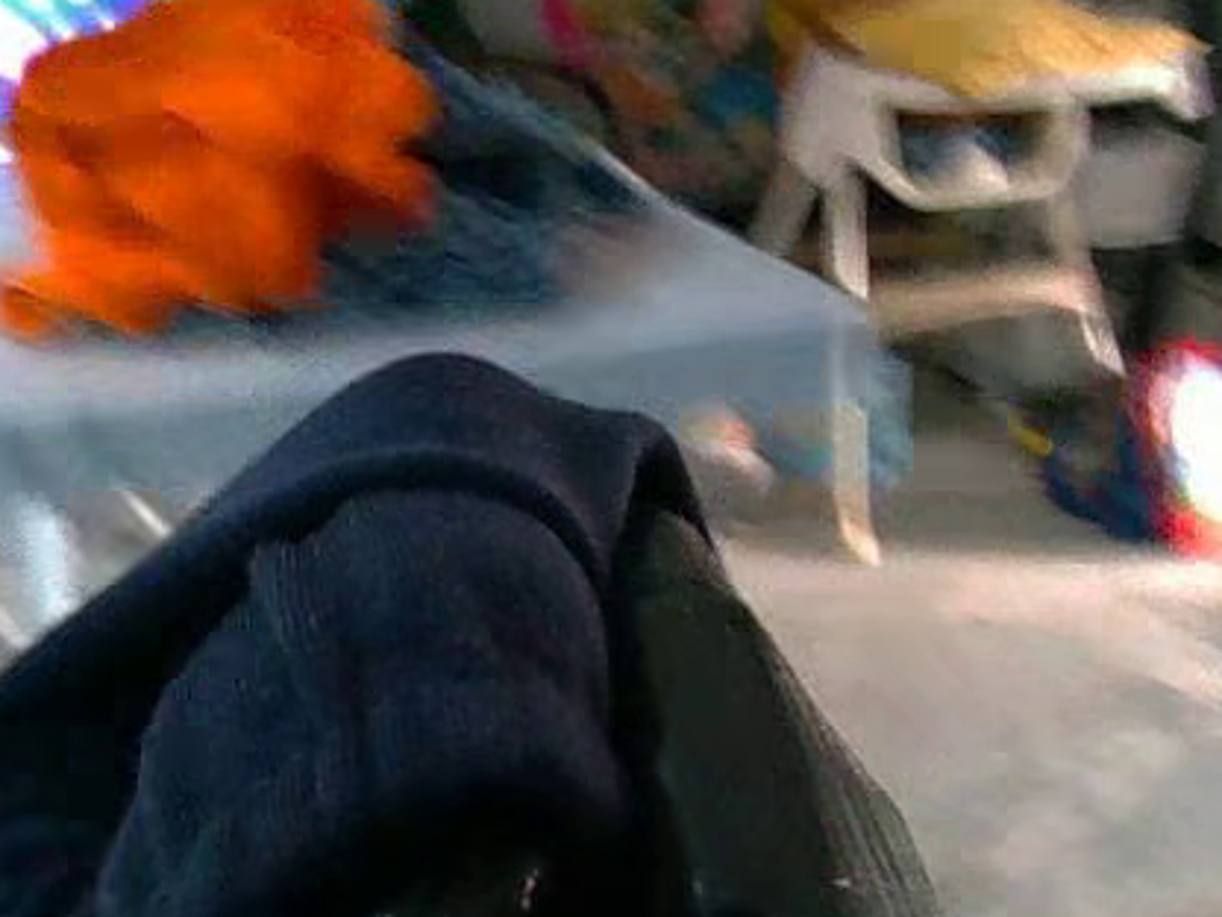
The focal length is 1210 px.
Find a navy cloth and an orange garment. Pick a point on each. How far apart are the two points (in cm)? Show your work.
Navy cloth: at (342, 686), depth ≈ 6.4 cm
Orange garment: at (204, 139), depth ≈ 51.5 cm
Offset across the image ≈ 19.7 cm
Depth offset = 51.5 − 6.4 = 45.1 cm
Total distance = √(offset across the image² + depth offset²) = √(19.7² + 45.1²) = 49.2 cm
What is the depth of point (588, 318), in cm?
53.7
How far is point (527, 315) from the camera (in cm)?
54.6
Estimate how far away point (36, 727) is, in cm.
11.2
